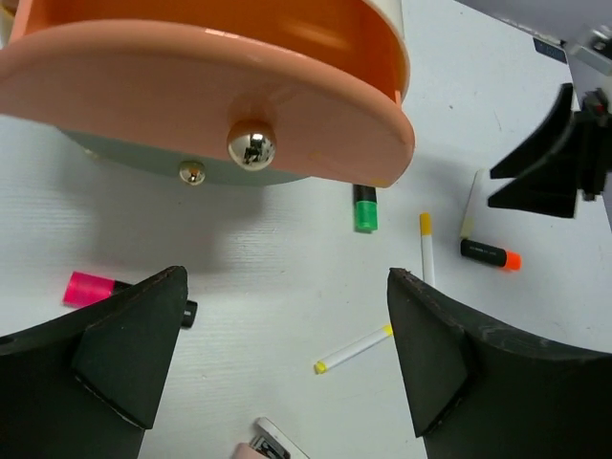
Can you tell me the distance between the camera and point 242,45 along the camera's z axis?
13.1 cm

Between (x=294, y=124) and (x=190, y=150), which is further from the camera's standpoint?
(x=190, y=150)

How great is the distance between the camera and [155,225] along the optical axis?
0.346m

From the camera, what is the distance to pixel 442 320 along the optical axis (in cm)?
9.1

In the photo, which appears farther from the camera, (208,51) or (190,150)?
(190,150)

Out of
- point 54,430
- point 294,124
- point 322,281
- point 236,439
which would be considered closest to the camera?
point 54,430

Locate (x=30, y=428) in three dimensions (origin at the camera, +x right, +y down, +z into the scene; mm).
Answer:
(-48, 35, 67)

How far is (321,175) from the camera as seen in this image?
0.231 metres

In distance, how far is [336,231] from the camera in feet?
1.419

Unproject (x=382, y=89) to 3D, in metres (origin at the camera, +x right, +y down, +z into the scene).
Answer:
(0.051, -0.087, 0.227)

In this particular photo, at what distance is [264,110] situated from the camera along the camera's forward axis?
160 millimetres

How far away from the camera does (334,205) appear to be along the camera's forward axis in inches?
17.31

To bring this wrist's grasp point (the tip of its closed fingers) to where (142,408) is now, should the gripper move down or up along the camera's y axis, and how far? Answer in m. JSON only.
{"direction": "down", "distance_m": 0.035}

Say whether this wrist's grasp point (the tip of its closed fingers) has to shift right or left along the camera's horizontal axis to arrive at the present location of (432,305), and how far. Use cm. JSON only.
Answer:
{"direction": "right", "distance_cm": 4.1}

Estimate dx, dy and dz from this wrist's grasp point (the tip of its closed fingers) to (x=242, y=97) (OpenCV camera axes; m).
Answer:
(-0.017, -0.072, 0.002)

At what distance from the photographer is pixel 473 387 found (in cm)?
7.5

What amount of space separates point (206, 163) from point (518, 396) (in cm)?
28.4

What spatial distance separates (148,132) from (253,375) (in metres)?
0.256

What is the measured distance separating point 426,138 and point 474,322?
0.495m

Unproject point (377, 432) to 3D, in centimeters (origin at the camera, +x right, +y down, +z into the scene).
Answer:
(8.4, 21.4, 39.9)

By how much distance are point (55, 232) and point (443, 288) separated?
434 millimetres

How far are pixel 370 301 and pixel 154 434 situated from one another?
0.253 meters

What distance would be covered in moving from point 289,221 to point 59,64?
28.8 cm

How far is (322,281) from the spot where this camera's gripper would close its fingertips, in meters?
0.266

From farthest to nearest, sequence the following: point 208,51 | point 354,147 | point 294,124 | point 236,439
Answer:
point 236,439
point 354,147
point 294,124
point 208,51

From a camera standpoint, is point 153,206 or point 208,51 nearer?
point 208,51

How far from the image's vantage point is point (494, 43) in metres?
0.676
